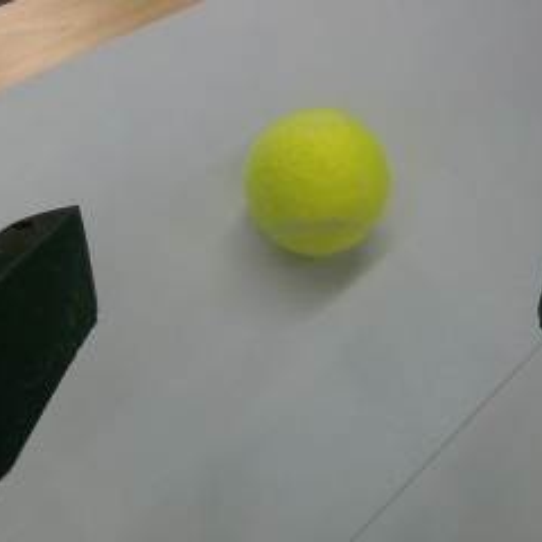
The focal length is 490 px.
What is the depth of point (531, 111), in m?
0.310
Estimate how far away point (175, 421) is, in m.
0.202
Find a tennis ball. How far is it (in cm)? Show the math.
Location: (317, 172)
Opposite edges: (318, 109), (318, 254)
Size in pixels = 254 - 109 = 145 px
Real size: about 6.1 cm
Depth = focal length * real size / size in pixels = 490 * 6.1 / 145 = 20.6 cm
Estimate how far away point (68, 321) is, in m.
0.084
